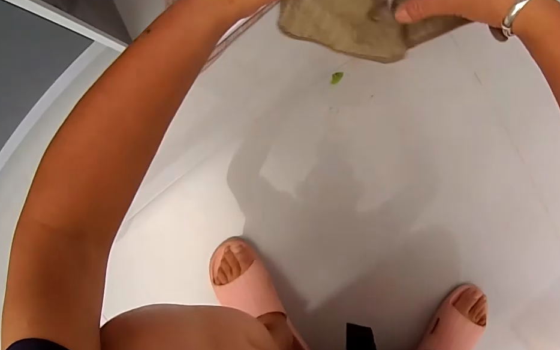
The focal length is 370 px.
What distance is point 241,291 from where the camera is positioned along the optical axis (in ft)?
1.755

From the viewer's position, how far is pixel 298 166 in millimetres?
1275

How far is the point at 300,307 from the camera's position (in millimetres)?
562

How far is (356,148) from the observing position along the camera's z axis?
1.030 m

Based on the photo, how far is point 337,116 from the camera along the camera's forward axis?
3.413 feet

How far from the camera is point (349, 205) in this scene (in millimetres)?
1188

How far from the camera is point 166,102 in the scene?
267 millimetres

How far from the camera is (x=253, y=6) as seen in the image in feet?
0.842

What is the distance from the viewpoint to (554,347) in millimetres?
1062
